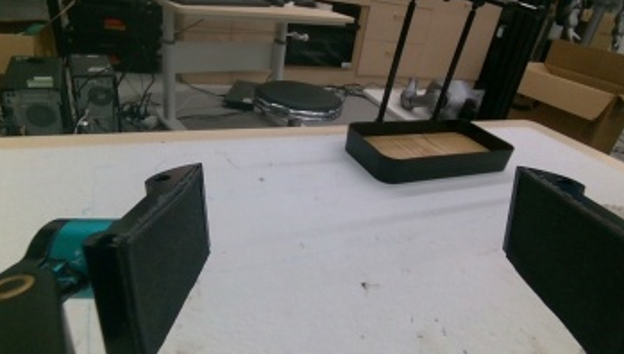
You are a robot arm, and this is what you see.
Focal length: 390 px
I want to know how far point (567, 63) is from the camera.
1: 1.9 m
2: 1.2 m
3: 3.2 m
1

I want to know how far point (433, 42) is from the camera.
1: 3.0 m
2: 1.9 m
1

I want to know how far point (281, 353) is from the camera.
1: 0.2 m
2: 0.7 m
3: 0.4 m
1

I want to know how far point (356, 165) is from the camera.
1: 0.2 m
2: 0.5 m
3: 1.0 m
2

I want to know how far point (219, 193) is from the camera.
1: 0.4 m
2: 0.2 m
1

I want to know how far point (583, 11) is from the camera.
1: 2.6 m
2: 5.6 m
1

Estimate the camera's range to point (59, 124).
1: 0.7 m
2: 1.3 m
2

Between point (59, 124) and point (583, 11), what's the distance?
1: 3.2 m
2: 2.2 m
1

